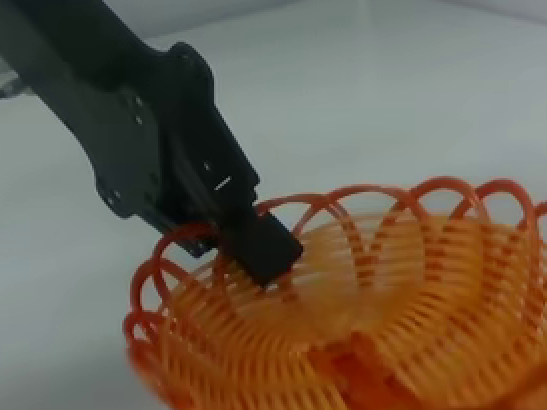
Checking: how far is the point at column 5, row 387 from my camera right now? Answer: From where the picture was taken, the point at column 5, row 387 is about 42.8 centimetres away.
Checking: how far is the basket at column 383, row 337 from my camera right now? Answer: From where the picture was taken, the basket at column 383, row 337 is about 39.3 centimetres away.
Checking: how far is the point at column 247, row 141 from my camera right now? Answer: From where the picture was taken, the point at column 247, row 141 is about 64.8 centimetres away.
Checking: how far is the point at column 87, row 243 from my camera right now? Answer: From where the picture was taken, the point at column 87, row 243 is about 54.4 centimetres away.
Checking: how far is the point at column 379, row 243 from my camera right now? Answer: From where the picture was taken, the point at column 379, row 243 is about 41.4 centimetres away.
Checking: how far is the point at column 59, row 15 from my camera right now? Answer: From where the picture was taken, the point at column 59, row 15 is about 35.9 centimetres away.
